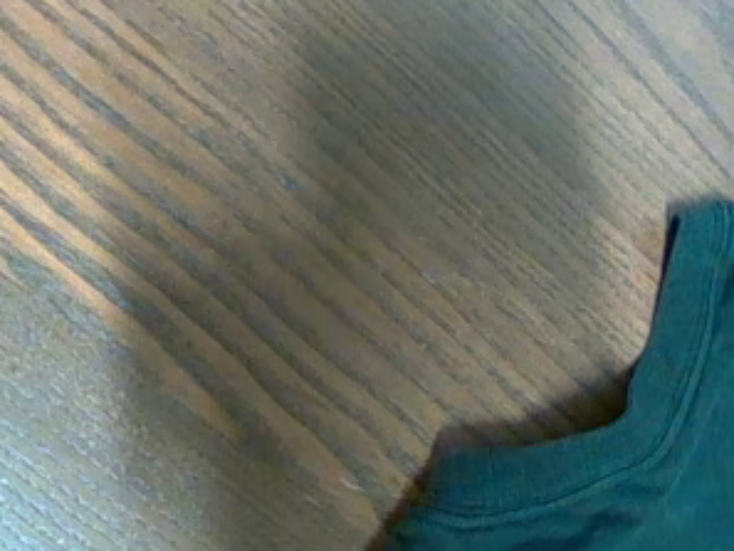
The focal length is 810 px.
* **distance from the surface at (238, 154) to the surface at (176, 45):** 0.038 metres.
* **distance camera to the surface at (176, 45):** 0.252 metres.
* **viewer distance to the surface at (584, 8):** 0.306 metres.
